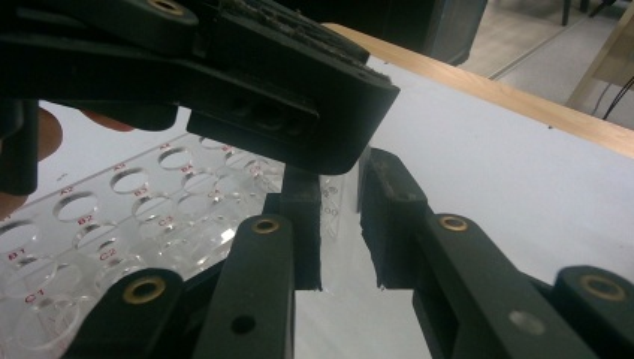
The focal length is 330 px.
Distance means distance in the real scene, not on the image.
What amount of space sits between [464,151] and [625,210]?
12.2cm

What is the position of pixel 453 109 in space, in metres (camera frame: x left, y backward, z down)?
(-0.144, -0.342, -0.073)

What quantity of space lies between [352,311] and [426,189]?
0.119 metres

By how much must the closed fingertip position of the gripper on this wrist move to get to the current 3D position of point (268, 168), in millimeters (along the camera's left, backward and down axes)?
(34, -56, -12)

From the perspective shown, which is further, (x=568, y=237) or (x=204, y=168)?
(x=568, y=237)

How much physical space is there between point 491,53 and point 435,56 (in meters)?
0.866

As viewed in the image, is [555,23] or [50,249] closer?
[50,249]

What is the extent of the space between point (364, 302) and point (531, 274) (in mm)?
110

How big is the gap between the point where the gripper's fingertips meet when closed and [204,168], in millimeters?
85

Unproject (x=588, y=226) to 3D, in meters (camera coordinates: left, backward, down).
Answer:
(-0.195, -0.232, 0.034)

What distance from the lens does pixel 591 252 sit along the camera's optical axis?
0.711ft

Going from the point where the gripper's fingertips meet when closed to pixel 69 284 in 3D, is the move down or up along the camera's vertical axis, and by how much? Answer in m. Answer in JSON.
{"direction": "down", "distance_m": 0.033}

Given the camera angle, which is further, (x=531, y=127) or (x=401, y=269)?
(x=531, y=127)

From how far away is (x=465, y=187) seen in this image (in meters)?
0.258

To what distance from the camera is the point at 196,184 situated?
0.517ft

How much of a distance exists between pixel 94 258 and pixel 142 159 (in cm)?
5.7

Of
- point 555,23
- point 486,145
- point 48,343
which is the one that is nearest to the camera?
point 48,343

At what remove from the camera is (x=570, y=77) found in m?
1.958

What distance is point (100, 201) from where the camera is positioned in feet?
0.481

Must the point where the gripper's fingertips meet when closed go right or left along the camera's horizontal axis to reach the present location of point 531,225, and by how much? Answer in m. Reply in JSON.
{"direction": "right", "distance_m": 0.146}

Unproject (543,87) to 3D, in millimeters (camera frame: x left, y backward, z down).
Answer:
(-1302, -1853, -527)

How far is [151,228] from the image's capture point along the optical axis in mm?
140

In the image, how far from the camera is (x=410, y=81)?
1.263 ft

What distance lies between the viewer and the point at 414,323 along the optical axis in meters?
0.180

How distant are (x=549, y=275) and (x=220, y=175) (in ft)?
0.684

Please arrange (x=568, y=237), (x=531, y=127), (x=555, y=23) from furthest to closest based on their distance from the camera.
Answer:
(x=555, y=23) > (x=531, y=127) > (x=568, y=237)

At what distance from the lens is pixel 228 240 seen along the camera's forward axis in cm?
14.2
